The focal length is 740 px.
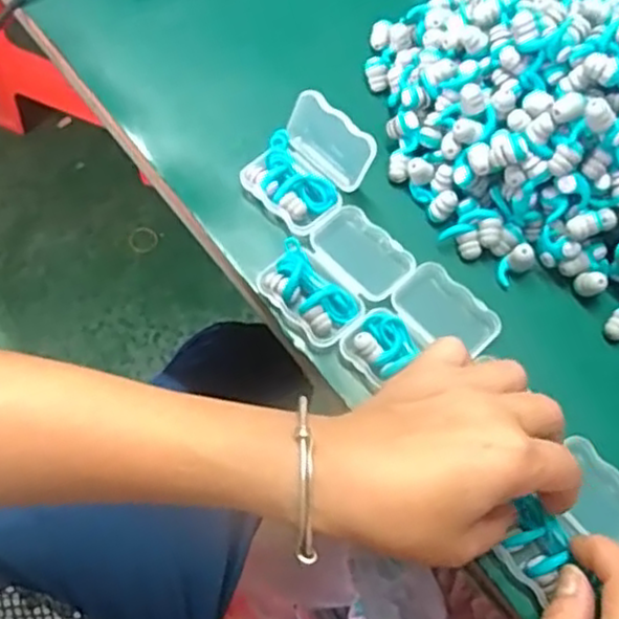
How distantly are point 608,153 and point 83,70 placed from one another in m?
0.307

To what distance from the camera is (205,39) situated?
49.3 centimetres

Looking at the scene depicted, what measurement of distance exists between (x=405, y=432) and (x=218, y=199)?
7.72 inches

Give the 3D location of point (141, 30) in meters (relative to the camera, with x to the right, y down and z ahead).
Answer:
(-0.109, -0.179, 0.481)

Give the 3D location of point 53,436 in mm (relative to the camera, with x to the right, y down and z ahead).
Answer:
(-99, 49, 282)

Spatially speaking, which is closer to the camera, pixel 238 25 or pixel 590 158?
pixel 590 158

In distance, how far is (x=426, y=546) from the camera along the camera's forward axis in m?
0.288

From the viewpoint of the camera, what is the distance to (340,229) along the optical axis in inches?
16.70

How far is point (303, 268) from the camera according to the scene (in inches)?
15.60

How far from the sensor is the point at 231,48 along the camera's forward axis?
496 mm

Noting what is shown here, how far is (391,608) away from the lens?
0.855 meters

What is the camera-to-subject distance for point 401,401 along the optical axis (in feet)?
1.033

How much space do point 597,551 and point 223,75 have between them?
0.358m

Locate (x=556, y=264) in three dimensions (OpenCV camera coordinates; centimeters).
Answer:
(13.8, -2.5, 41.6)

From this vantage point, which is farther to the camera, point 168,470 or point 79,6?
point 79,6

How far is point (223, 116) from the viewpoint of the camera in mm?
465

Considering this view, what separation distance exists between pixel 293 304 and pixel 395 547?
15.2 cm

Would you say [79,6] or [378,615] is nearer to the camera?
[79,6]

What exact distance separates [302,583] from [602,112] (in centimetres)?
63.8

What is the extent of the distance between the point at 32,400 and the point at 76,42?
264mm

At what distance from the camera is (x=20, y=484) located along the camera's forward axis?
0.960 feet

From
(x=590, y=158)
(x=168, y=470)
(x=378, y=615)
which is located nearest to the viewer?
(x=168, y=470)

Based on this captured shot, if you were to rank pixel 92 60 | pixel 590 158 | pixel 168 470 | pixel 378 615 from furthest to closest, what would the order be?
pixel 378 615, pixel 92 60, pixel 590 158, pixel 168 470
